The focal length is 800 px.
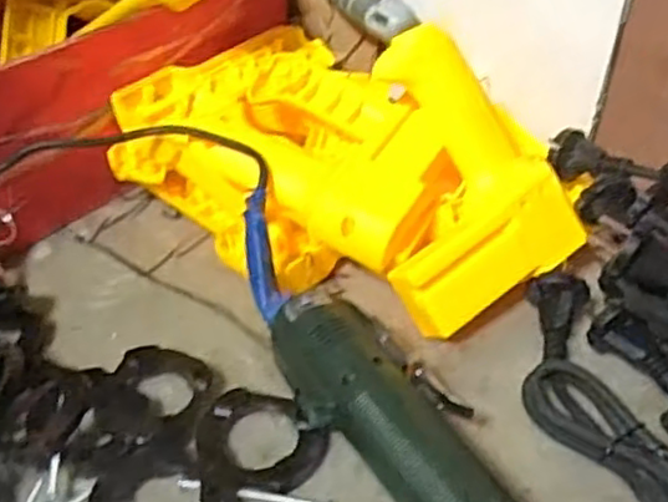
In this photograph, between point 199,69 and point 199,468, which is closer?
point 199,468

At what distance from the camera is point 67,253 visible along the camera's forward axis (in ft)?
1.626

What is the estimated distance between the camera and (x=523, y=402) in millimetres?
401

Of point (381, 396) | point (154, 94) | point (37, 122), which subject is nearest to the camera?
point (381, 396)

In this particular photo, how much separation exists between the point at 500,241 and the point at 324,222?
96mm

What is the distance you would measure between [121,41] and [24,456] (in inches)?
10.18

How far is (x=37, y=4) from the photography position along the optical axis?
0.519m

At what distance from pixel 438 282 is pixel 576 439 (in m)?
0.102

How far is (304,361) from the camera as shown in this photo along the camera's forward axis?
1.258ft

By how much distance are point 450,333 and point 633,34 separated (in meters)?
0.211

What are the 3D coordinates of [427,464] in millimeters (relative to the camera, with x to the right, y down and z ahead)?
(39, 89, 335)

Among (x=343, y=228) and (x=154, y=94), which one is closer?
(x=343, y=228)

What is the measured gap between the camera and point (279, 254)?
0.487 m

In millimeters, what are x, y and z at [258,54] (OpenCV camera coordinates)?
(-53, -136, 550)

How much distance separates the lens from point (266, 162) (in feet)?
1.506

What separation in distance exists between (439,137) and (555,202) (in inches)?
2.89

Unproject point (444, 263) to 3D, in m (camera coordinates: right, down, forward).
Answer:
(0.058, 0.007, 0.422)

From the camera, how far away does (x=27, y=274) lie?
482 mm

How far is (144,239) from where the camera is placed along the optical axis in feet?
1.657

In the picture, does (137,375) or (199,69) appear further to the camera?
(199,69)

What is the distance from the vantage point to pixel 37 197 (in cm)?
50.1

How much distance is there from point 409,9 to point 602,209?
20.6 cm

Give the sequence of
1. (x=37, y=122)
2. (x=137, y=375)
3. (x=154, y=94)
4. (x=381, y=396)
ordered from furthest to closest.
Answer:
1. (x=154, y=94)
2. (x=37, y=122)
3. (x=137, y=375)
4. (x=381, y=396)
